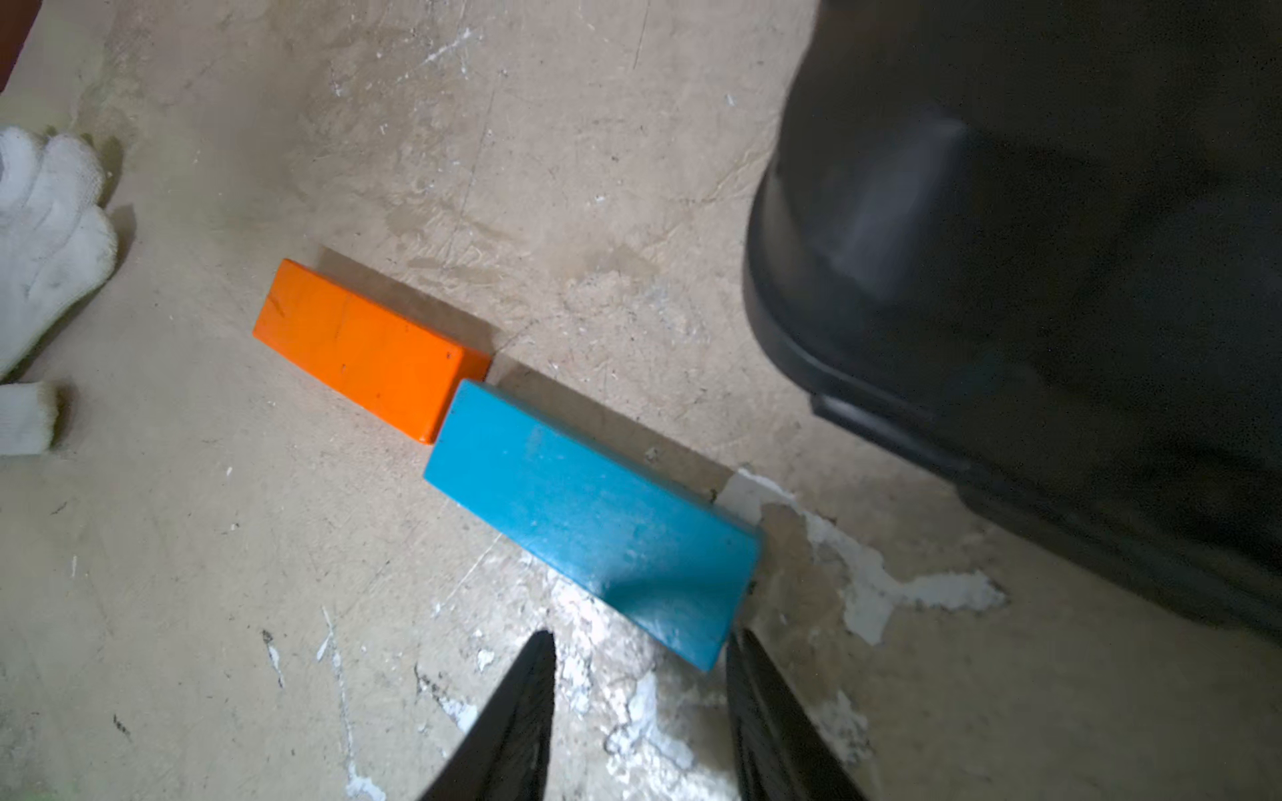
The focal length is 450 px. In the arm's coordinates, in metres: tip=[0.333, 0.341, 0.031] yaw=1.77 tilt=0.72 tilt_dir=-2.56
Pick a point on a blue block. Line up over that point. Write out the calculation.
Blue block: at (621, 529)
Spot straight below the gripper: (647, 648)
Error right in the image: about -0.006 m
Error up in the image: about 0.024 m
Image right, in the arm's axes = (cos(yaw), sin(yaw)) = (cos(1.77), sin(1.77)) = (-0.198, 0.980)
Image up, in the arm's axes = (-sin(yaw), cos(yaw)) = (-0.980, -0.198)
Move = error right * image right + error up * image up = -0.006 * (-0.198, 0.980) + 0.024 * (-0.980, -0.198) = (-0.022, -0.011) m
Target = tip + move = (0.333, 0.341) + (-0.022, -0.011) = (0.311, 0.330) m
Distance to move = sqrt((-0.022)^2 + (-0.011)^2) = 0.025 m
Lined up before the move (within 0.02 m)? 0.025 >= 0.02, so no
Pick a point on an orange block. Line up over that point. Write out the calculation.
Orange block: at (389, 362)
Spot straight below the gripper: (647, 648)
Error right in the image: about -0.082 m
Error up in the image: about 0.068 m
Image right, in the arm's axes = (cos(yaw), sin(yaw)) = (cos(1.77), sin(1.77)) = (-0.198, 0.980)
Image up, in the arm's axes = (-sin(yaw), cos(yaw)) = (-0.980, -0.198)
Move = error right * image right + error up * image up = -0.082 * (-0.198, 0.980) + 0.068 * (-0.980, -0.198) = (-0.050, -0.094) m
Target = tip + move = (0.333, 0.341) + (-0.050, -0.094) = (0.283, 0.247) m
Distance to move = sqrt((-0.050)^2 + (-0.094)^2) = 0.106 m
Lined up before the move (within 0.02 m)? 0.106 >= 0.02, so no
